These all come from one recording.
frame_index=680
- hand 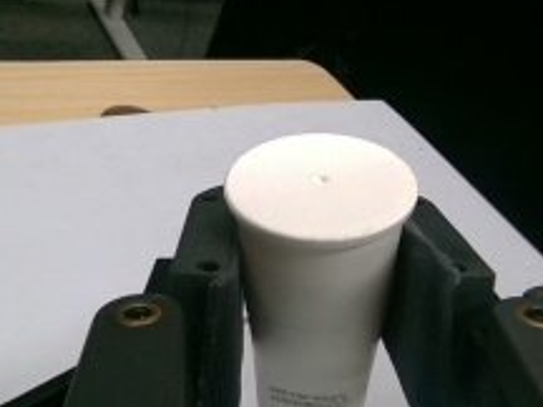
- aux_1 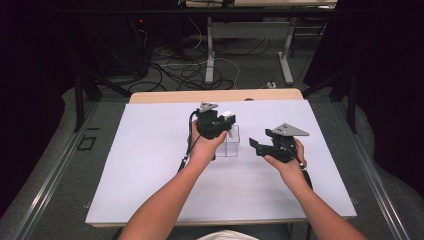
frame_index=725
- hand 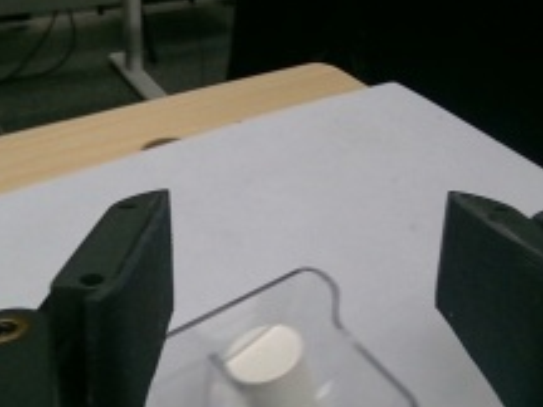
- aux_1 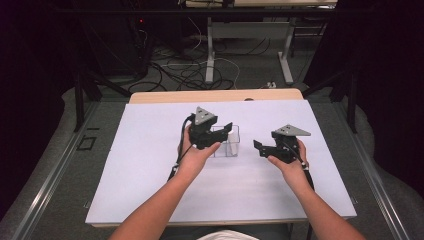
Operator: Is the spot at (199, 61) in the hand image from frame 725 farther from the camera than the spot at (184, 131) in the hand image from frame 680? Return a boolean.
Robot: true
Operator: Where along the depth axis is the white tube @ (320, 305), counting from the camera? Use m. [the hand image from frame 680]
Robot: 0.09 m
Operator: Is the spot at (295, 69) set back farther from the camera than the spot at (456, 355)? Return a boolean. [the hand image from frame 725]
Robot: true
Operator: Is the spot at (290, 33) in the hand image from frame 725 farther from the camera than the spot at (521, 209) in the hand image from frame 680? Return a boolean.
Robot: true
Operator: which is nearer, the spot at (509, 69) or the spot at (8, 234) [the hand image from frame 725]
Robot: the spot at (8, 234)
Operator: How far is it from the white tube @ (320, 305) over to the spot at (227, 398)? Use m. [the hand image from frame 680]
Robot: 0.02 m
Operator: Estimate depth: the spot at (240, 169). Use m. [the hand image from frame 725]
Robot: 0.41 m
